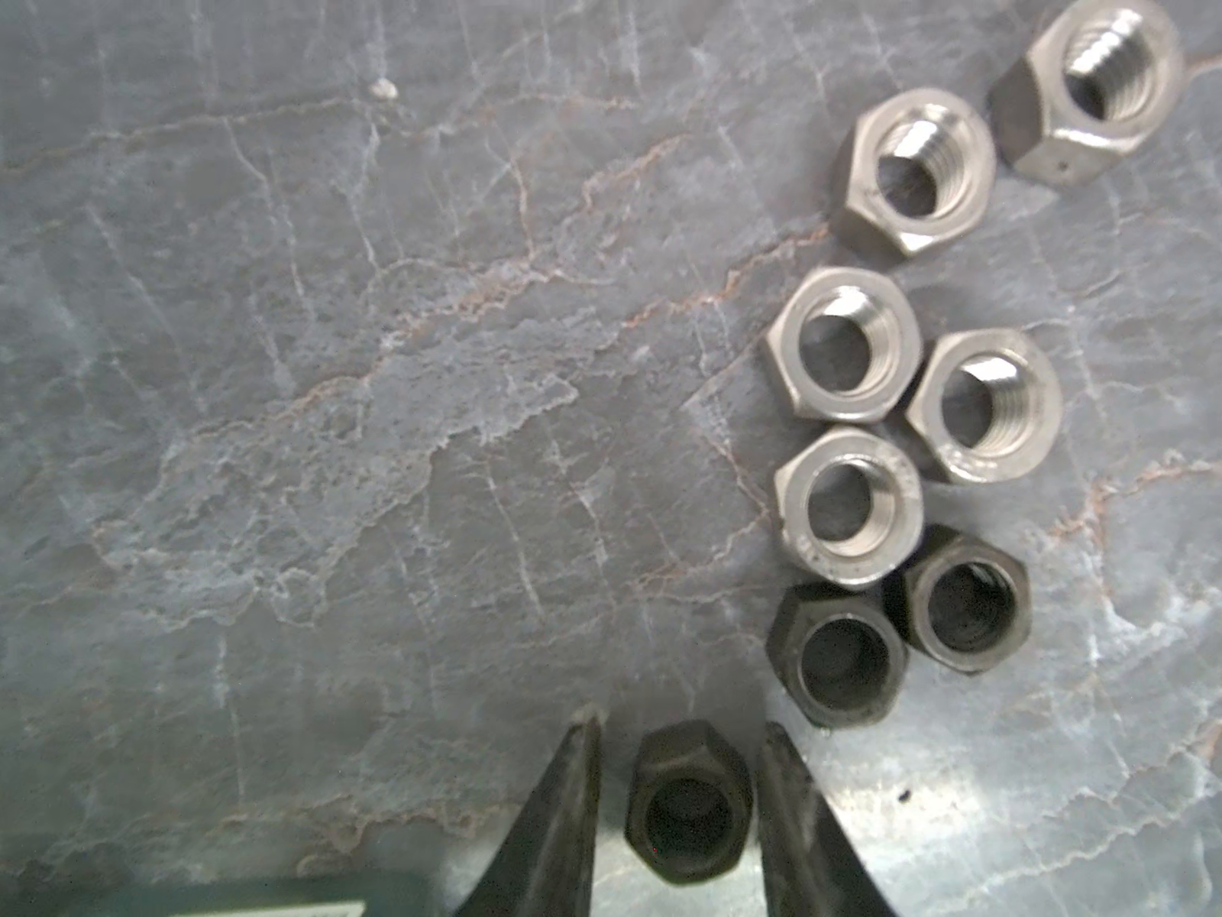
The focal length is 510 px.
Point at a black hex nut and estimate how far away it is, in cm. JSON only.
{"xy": [958, 597], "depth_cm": 9.4}
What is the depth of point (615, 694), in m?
0.099
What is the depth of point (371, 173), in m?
0.097
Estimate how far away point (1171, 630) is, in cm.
9.8
